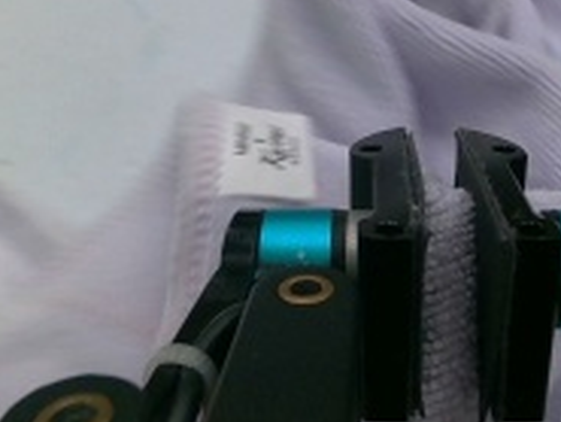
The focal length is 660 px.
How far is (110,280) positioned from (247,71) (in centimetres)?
8.2

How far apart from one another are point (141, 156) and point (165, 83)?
1.19 inches

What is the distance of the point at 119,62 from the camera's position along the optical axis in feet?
0.756

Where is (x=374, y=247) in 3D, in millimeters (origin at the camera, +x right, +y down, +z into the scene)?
(11, 4, 78)

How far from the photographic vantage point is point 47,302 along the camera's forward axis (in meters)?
0.185

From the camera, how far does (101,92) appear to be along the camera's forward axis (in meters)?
0.224

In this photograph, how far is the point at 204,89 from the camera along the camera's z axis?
22.3cm

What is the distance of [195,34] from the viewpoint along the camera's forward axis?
0.236m

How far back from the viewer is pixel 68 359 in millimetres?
176

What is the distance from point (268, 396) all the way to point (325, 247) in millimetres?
29

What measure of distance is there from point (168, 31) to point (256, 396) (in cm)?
19.9

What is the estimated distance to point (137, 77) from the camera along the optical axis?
0.743 feet

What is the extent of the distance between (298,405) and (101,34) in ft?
0.680

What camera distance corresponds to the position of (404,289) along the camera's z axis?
7.8 centimetres

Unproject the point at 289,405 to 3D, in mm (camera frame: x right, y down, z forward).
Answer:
(1, 16, 57)

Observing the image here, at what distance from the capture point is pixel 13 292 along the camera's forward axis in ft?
0.617

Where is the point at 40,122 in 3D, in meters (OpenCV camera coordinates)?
(-0.075, -0.028, 0.218)
